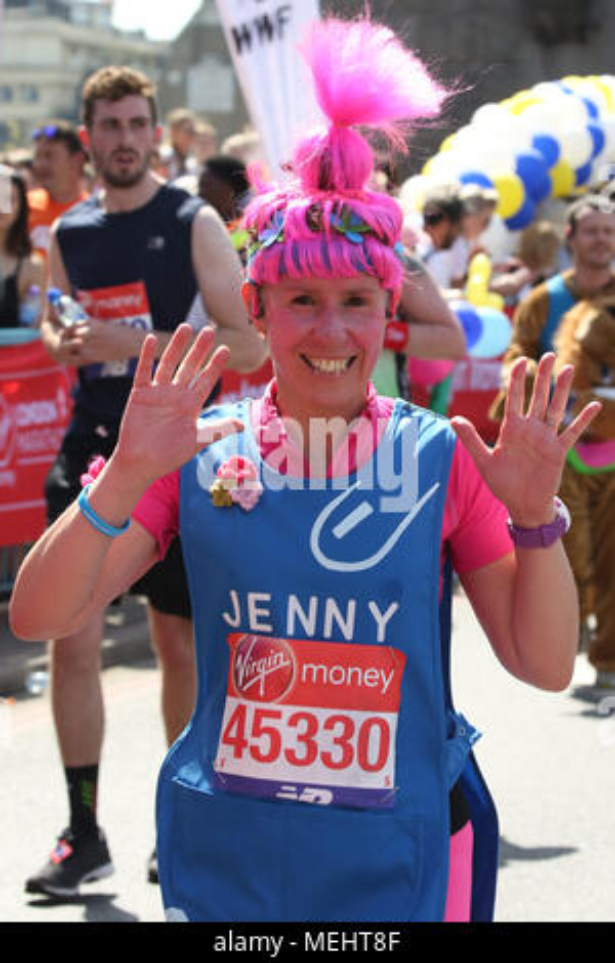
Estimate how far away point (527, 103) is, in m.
14.969
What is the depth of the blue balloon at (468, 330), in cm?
914.1
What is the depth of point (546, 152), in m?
14.602
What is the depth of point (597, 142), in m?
14.922
